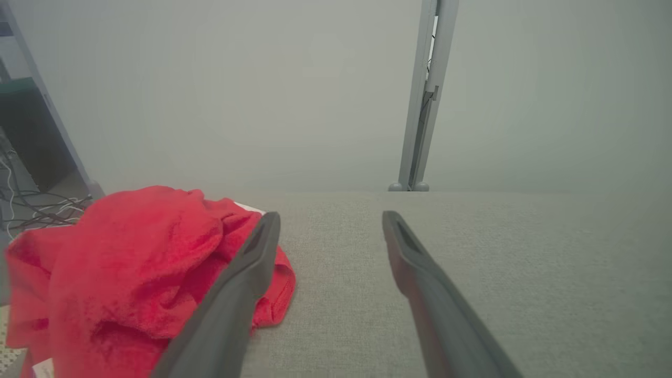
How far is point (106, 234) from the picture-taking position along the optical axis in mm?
202

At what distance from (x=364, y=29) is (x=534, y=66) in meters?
0.405

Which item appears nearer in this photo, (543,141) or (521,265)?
(521,265)

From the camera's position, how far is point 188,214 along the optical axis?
0.742ft

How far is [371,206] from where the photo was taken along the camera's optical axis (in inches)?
16.04

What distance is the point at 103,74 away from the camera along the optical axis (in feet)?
2.041

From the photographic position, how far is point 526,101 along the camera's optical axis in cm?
61.6

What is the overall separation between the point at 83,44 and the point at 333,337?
0.875 meters

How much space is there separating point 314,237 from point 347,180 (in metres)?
0.430

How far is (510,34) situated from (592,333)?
2.003ft

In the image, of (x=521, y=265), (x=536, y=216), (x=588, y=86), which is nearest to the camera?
(x=521, y=265)

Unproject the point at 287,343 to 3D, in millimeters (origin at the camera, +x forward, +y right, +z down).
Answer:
(215, -42, 122)

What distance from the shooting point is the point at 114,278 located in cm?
16.7

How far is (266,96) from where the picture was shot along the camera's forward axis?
0.636 m

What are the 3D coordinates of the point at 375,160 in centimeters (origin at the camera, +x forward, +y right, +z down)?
(71.3, 10.7, -11.1)

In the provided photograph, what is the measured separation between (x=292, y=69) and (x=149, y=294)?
1.876ft

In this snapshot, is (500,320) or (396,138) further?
(396,138)

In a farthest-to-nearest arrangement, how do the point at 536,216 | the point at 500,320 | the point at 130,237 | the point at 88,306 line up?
the point at 536,216, the point at 500,320, the point at 130,237, the point at 88,306

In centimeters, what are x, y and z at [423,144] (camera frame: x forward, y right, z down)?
(69.4, 23.7, -15.3)

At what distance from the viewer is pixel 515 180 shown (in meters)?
0.727

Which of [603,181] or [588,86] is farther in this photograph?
[603,181]

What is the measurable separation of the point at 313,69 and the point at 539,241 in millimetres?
556

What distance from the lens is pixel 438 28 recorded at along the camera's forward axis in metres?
0.559
